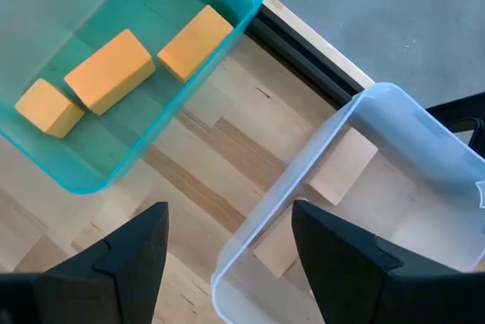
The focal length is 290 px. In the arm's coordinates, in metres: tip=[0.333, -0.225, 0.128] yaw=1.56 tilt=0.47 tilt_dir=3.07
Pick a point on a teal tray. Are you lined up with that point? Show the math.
Teal tray: pixel (30, 39)
Going straight down, the gripper lands at: (213, 202)
Error right in the picture ≈ -0.146 m
Error up in the picture ≈ 0.125 m
Picture right, in the arm's axes = (cos(yaw), sin(yaw)) = (cos(1.56), sin(1.56)) = (0.011, 1.000)
Picture up, in the arm's axes = (-sin(yaw), cos(yaw)) = (-1.000, 0.011)
Move = error right × picture right + error up × picture up = -0.146 × (0.011, 1.000) + 0.125 × (-1.000, 0.011) = (-0.127, -0.145) m
New position = tip + move = (0.333, -0.225) + (-0.127, -0.145) = (0.206, -0.370) m
Distance to move = √((-0.127)² + (-0.145)²) = 0.193 m
Lined up (within 0.02 m)? 0.193 ≥ 0.02, so no
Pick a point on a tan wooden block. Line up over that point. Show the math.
Tan wooden block: pixel (348, 157)
Going straight down, the gripper lands at: (213, 202)
Error right in the picture ≈ 0.111 m
Error up in the picture ≈ 0.037 m
Picture right, in the arm's axes = (cos(yaw), sin(yaw)) = (cos(1.56), sin(1.56)) = (0.011, 1.000)
Picture up, in the arm's axes = (-sin(yaw), cos(yaw)) = (-1.000, 0.011)
Move = error right × picture right + error up × picture up = 0.111 × (0.011, 1.000) + 0.037 × (-1.000, 0.011) = (-0.036, 0.111) m
New position = tip + move = (0.333, -0.225) + (-0.036, 0.111) = (0.297, -0.114) m
Distance to move = √((-0.036)² + 0.111²) = 0.117 m
Lined up before the move (within 0.02 m)? 0.117 ≥ 0.02, so no
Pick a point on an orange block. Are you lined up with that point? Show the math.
Orange block: pixel (117, 67)
Going straight down, the gripper lands at: (213, 202)
Error right in the picture ≈ -0.074 m
Error up in the picture ≈ 0.099 m
Picture right, in the arm's axes = (cos(yaw), sin(yaw)) = (cos(1.56), sin(1.56)) = (0.011, 1.000)
Picture up, in the arm's axes = (-sin(yaw), cos(yaw)) = (-1.000, 0.011)
Move = error right × picture right + error up × picture up = -0.074 × (0.011, 1.000) + 0.099 × (-1.000, 0.011) = (-0.100, -0.073) m
New position = tip + move = (0.333, -0.225) + (-0.100, -0.073) = (0.233, -0.298) m
Distance to move = √((-0.100)² + (-0.073)²) = 0.124 m
Lined up (within 0.02 m)? 0.124 ≥ 0.02, so no
